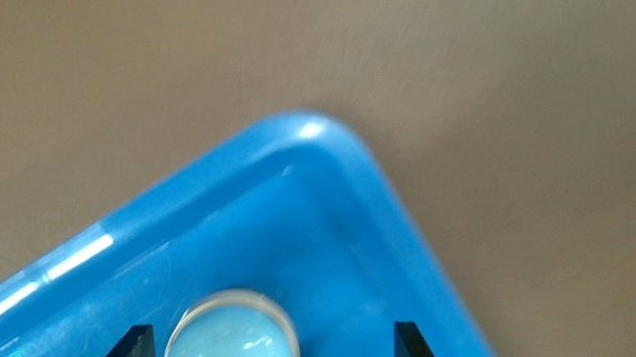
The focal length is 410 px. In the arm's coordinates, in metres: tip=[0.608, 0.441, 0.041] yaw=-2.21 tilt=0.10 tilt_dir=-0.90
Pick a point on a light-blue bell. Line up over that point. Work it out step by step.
Light-blue bell: at (230, 354)
Going straight down, the gripper lands at: (275, 318)
Gap right in the picture ≈ -0.018 m
Gap up in the picture ≈ -0.010 m
Picture right, in the arm's axes = (cos(yaw), sin(yaw)) = (cos(-2.21), sin(-2.21)) = (-0.597, -0.803)
Picture up, in the arm's axes = (-sin(yaw), cos(yaw)) = (0.803, -0.597)
Move = gap right · picture right + gap up · picture up = -0.018 · (-0.597, -0.803) + (-0.010) · (0.803, -0.597) = (0.003, 0.020) m
Goal = tip + move = (0.608, 0.441) + (0.003, 0.020) = (0.611, 0.461) m
Length of the move = √(0.003² + 0.020²) = 0.02022 m
Lined up before the move (within 0.02 m)? 0.02022 ≥ 0.02, so no
